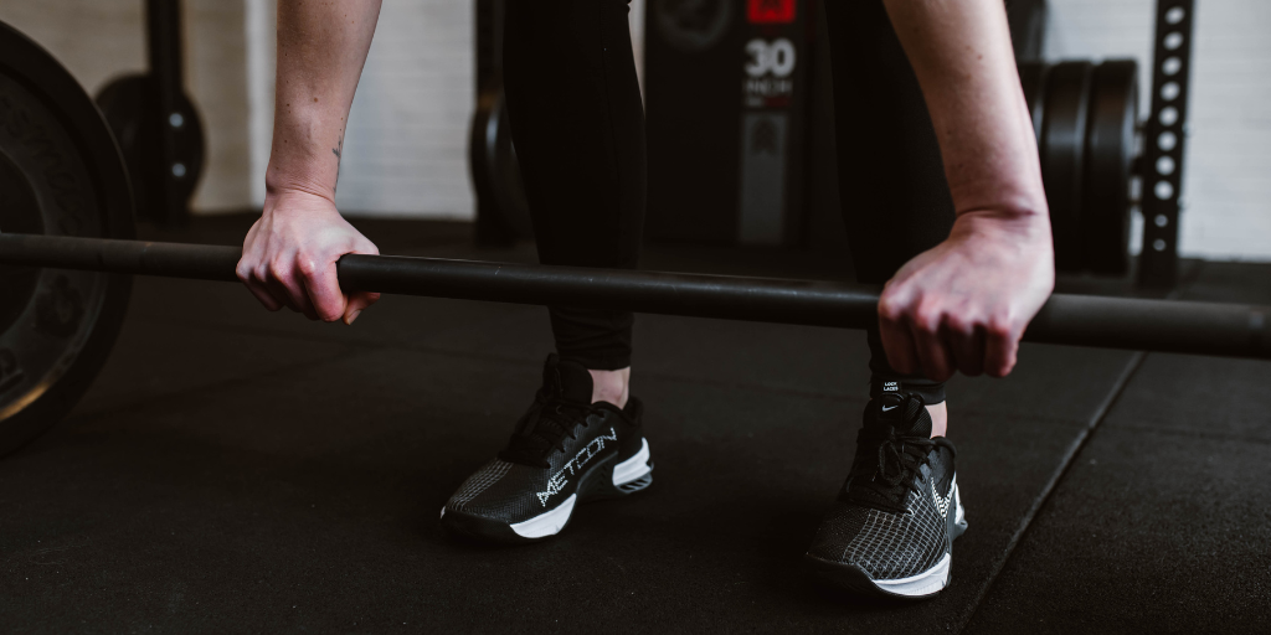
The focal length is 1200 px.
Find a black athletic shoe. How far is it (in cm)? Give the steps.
Position in the image: (552, 464)
Endpoints: (457, 532), (637, 401)
Size in pixels = √((637 - 457)² + (532 - 401)²) = 223 px
Actual size ≈ 20.0 cm
Distance = focal length × actual size / size in pixels = 1200 × 20.0 / 223 = 107.6 cm
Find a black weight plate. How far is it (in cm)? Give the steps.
Position in the image: (1110, 166)
Endpoints: (1102, 273), (1117, 60)
Size in pixels = √((1117 - 1102)² + (273 - 60)²) = 214 px
Actual size ≈ 40.8 cm
Distance = focal length × actual size / size in pixels = 1200 × 40.8 / 214 = 228.8 cm
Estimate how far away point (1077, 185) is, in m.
2.29
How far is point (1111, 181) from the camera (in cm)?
227.1
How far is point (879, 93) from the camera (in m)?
0.92
